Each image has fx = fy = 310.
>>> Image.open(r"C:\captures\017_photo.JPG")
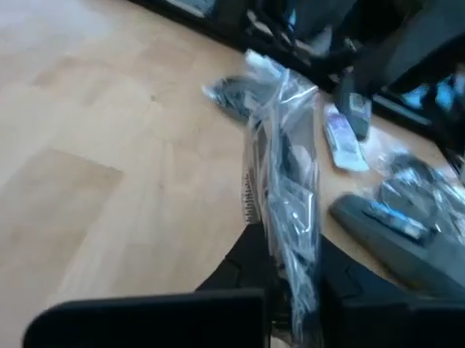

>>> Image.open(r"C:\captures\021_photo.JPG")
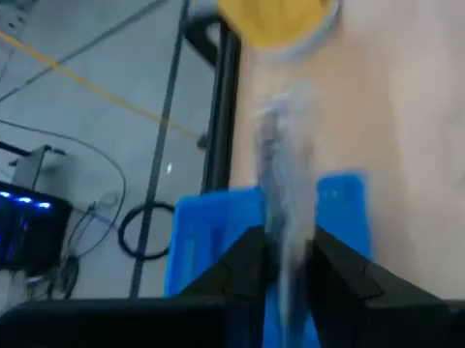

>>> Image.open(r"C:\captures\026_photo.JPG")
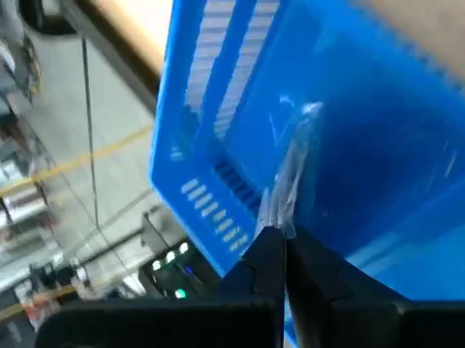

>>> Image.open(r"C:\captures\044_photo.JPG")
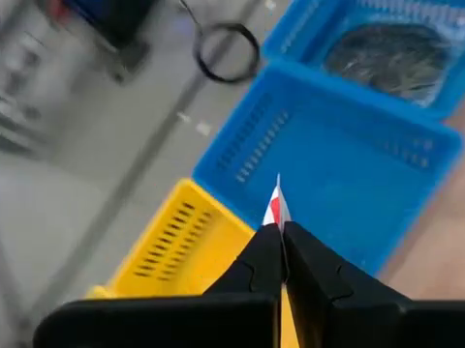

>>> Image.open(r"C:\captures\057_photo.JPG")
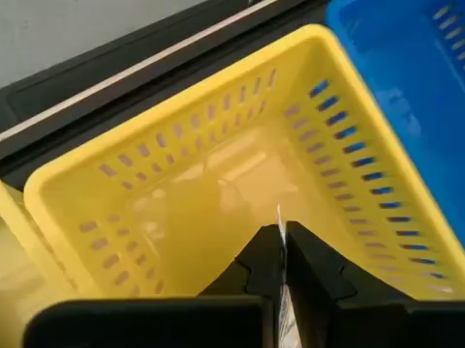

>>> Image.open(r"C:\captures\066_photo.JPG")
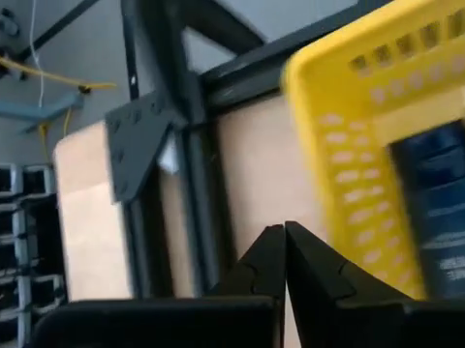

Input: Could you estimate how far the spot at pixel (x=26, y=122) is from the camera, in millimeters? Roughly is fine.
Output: approximately 2105 mm
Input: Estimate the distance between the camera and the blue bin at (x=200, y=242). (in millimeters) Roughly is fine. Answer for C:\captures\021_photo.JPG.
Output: approximately 257 mm
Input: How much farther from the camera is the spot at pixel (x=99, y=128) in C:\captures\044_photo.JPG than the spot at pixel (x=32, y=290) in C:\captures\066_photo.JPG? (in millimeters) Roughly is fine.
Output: 398 mm
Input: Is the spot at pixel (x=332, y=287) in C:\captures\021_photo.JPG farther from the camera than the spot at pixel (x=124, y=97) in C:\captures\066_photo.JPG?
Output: no
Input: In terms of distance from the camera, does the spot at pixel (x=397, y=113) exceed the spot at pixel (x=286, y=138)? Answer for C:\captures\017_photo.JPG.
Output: yes
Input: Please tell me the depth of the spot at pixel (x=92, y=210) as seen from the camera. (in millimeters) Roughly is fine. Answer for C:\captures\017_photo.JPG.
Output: approximately 171 mm
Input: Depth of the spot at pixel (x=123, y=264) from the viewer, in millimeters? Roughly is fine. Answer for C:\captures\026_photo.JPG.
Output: approximately 3630 mm
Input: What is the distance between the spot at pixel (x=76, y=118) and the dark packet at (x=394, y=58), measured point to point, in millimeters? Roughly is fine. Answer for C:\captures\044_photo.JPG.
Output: approximately 2195 mm
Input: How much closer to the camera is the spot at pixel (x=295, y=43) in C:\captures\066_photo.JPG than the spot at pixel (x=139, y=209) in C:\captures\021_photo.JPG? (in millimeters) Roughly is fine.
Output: 1451 mm
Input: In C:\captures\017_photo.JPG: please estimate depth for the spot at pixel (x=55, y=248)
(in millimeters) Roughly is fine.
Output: approximately 150 mm
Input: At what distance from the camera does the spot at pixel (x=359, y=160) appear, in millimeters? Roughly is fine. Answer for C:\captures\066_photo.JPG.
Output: approximately 115 mm
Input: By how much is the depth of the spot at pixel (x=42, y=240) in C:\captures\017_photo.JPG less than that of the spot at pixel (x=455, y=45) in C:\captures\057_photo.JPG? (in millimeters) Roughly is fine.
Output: 28 mm
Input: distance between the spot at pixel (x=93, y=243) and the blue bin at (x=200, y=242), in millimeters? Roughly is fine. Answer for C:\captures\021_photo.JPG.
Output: approximately 1688 mm
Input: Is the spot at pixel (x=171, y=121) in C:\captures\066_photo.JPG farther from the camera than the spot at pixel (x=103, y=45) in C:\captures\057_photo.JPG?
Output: yes
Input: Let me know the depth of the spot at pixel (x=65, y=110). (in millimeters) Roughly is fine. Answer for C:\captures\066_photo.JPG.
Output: approximately 1983 mm
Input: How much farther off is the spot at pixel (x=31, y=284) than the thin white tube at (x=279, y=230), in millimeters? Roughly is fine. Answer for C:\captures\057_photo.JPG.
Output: approximately 39 mm
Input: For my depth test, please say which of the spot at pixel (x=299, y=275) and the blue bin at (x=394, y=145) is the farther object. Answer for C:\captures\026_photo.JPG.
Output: the blue bin at (x=394, y=145)
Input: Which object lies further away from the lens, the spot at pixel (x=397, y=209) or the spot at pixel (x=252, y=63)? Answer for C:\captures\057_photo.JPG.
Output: the spot at pixel (x=397, y=209)
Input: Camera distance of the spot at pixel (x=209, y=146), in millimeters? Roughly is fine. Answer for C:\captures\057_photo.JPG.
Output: approximately 147 mm
